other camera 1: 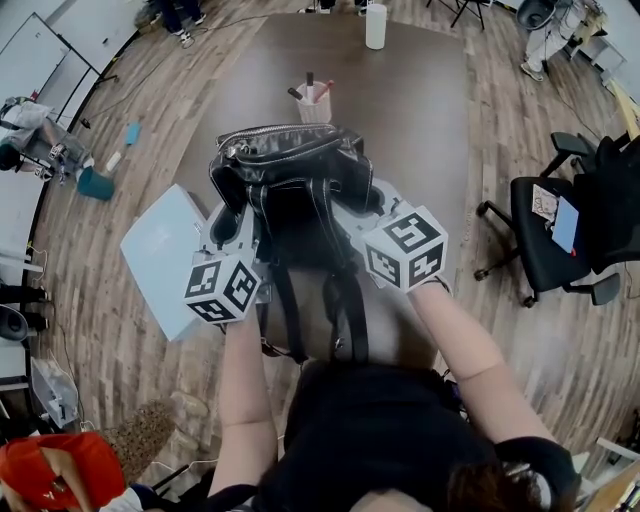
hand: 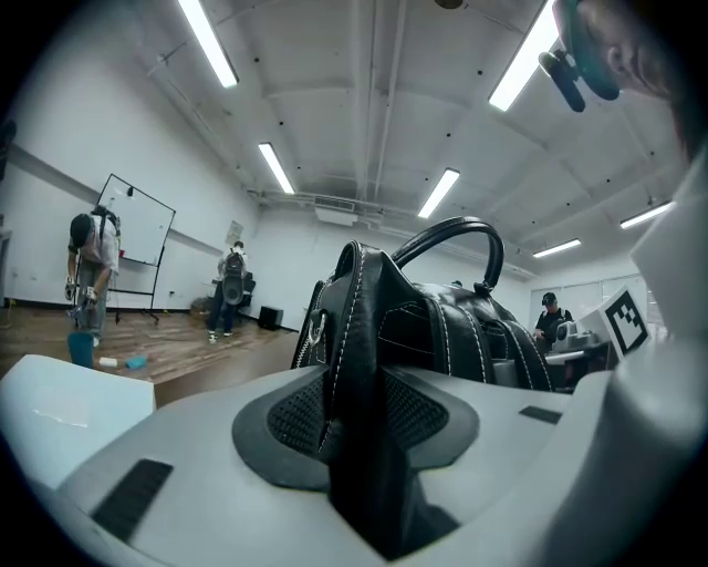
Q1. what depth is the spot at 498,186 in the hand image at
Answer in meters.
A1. 2.46 m

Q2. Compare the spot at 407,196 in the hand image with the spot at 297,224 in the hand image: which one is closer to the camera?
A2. the spot at 407,196 in the hand image

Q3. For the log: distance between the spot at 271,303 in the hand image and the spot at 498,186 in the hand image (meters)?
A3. 5.71 m

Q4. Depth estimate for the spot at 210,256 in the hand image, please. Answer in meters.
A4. 2.94 m

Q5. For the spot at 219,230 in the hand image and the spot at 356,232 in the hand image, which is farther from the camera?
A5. the spot at 356,232 in the hand image

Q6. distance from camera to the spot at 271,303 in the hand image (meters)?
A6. 3.88 m

